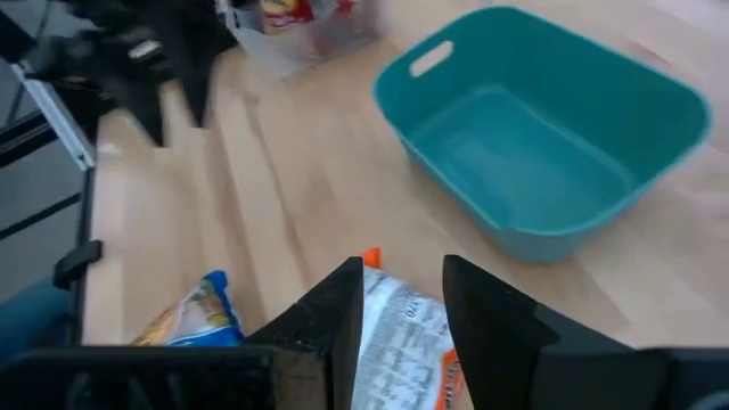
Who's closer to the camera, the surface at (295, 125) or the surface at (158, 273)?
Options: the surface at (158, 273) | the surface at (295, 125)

the surface at (158, 273)

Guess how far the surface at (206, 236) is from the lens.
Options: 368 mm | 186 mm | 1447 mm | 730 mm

368 mm

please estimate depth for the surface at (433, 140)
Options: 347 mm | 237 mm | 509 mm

347 mm

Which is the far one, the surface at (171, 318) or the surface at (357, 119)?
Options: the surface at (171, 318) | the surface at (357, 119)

the surface at (357, 119)

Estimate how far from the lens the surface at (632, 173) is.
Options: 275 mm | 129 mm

275 mm

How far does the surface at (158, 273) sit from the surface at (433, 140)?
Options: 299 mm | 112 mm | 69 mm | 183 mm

299 mm

